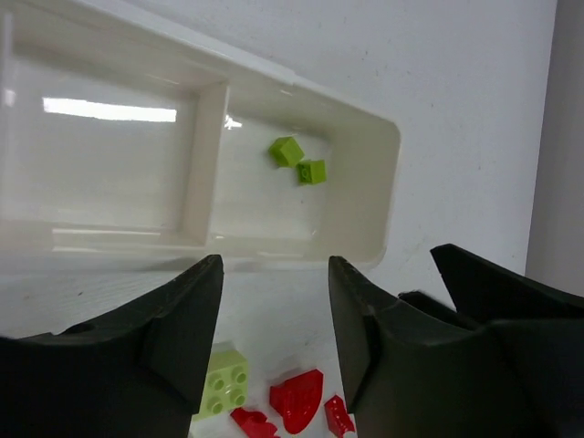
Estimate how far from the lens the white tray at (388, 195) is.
23.7 centimetres
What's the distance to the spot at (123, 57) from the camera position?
15.7 centimetres
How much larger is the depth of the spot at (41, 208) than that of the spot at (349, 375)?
6.9 centimetres
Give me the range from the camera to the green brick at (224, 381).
22.4 centimetres
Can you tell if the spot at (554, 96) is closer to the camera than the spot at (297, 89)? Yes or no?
no
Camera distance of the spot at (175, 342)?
8.5 centimetres
